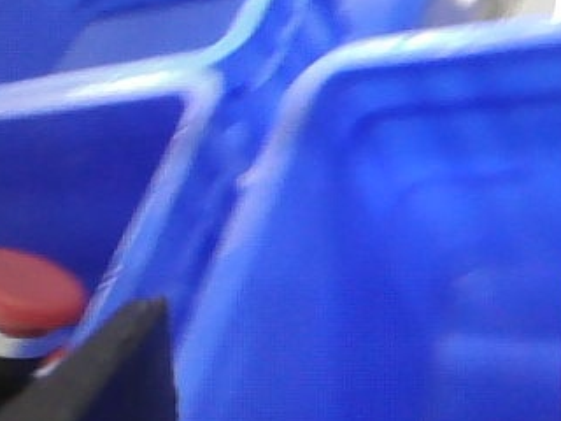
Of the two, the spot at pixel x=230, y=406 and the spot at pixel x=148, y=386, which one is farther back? the spot at pixel x=230, y=406
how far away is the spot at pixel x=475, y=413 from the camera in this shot 420 millimeters
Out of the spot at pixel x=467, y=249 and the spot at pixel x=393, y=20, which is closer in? the spot at pixel x=467, y=249
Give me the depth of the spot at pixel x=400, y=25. 586 millimeters
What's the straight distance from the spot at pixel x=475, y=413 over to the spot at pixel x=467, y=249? 82 millimeters
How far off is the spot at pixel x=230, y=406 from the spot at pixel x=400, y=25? 348 millimeters
